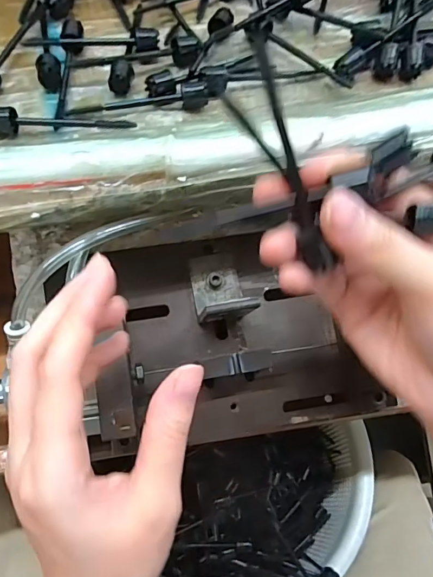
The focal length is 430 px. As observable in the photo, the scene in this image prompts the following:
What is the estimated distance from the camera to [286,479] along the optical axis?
0.449 meters

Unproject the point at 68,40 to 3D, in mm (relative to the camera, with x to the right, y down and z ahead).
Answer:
(-97, -158, 295)

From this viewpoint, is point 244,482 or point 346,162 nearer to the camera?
point 346,162

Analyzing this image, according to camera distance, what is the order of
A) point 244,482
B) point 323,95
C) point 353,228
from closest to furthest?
1. point 353,228
2. point 323,95
3. point 244,482

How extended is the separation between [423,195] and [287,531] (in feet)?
1.313

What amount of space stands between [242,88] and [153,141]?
9.2cm

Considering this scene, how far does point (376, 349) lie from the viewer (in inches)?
8.26

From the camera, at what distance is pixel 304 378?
32.6 cm

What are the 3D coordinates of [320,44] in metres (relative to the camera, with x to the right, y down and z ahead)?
(0.070, -0.167, 0.333)

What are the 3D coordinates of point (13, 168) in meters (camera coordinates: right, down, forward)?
(-0.111, -0.064, 0.237)

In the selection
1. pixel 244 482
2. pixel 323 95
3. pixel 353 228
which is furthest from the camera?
pixel 244 482

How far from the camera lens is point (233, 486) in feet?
1.398

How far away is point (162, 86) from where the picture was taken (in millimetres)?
284

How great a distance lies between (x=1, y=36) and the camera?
1.013ft

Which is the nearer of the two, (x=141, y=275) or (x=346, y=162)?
(x=346, y=162)

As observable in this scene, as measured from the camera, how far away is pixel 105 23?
0.323m

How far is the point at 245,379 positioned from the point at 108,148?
181 millimetres

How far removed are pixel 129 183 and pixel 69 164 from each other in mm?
34

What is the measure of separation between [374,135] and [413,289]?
13.4cm

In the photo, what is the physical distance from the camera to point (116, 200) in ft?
0.828

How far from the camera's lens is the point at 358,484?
0.492 m

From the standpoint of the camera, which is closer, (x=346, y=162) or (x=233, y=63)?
(x=346, y=162)

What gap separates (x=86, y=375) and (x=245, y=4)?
29.5 cm
